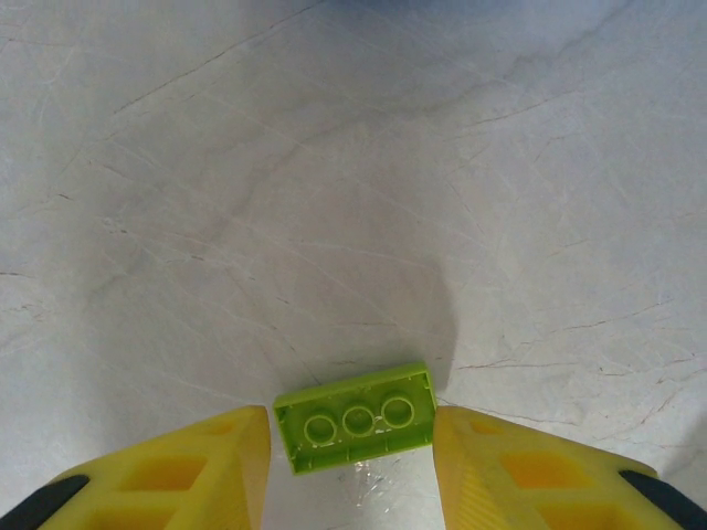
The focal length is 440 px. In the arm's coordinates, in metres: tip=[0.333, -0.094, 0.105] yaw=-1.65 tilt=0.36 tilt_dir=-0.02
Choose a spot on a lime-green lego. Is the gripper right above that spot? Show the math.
Lime-green lego: pixel (354, 417)
Going straight down, the gripper lands at: (354, 331)
Error right in the picture ~ 0.000 m
Error up in the picture ~ -0.034 m
Picture right, in the arm's axes = (cos(yaw), sin(yaw)) = (cos(-1.65), sin(-1.65)) = (-0.079, -0.997)
Picture up, in the arm's axes = (-sin(yaw), cos(yaw)) = (0.997, -0.079)
Move = error right * picture right + error up * picture up = 0.000 * (-0.079, -0.997) + (-0.034) * (0.997, -0.079) = (-0.034, 0.003) m
Target = tip + move = (0.333, -0.094) + (-0.034, 0.003) = (0.299, -0.091) m
Length of the move = sqrt((-0.034)**2 + 0.003**2) = 0.034 m
Lined up (within 0.02 m)? 0.034 >= 0.02, so no
